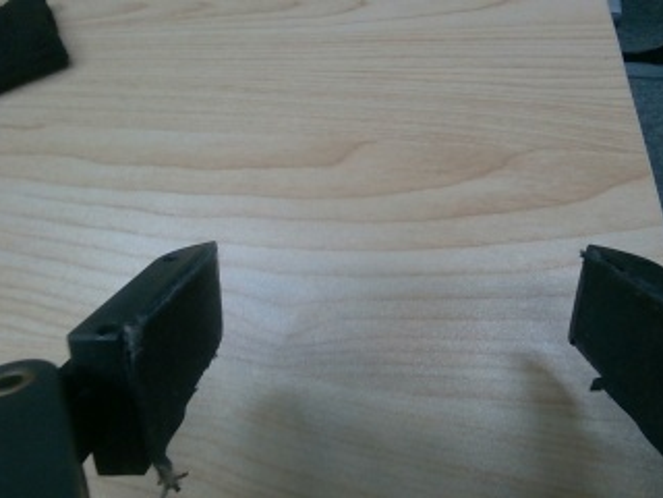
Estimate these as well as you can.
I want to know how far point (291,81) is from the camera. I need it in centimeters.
18.6 centimeters
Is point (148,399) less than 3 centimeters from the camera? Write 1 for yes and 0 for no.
0
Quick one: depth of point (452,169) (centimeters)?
14.9 centimeters
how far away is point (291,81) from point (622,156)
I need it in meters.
0.126 meters
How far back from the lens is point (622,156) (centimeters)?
14.4 centimeters
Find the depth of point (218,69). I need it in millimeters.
198 millimeters
